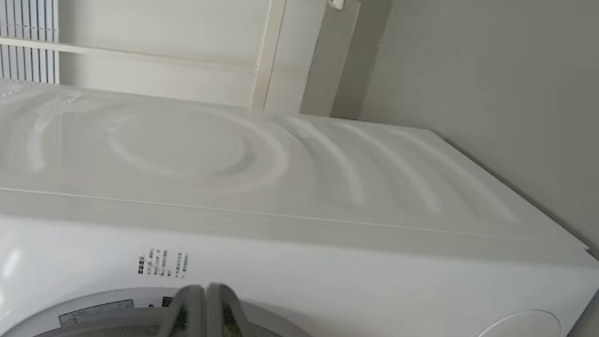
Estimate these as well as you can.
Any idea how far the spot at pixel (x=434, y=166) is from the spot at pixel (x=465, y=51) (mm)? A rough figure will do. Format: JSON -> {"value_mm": 249}
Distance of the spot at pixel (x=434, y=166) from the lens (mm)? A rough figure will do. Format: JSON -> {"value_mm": 723}
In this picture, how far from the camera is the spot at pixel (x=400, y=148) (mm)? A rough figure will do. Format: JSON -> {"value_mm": 763}
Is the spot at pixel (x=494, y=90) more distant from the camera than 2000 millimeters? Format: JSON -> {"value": false}
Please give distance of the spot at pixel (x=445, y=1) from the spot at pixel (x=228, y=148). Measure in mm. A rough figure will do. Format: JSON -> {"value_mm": 527}
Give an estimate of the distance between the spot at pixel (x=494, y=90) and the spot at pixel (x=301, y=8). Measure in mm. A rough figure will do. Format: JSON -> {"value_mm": 589}
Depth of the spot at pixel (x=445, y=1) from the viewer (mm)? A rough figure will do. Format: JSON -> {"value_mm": 942}
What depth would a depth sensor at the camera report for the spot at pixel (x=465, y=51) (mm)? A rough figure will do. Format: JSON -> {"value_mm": 871}
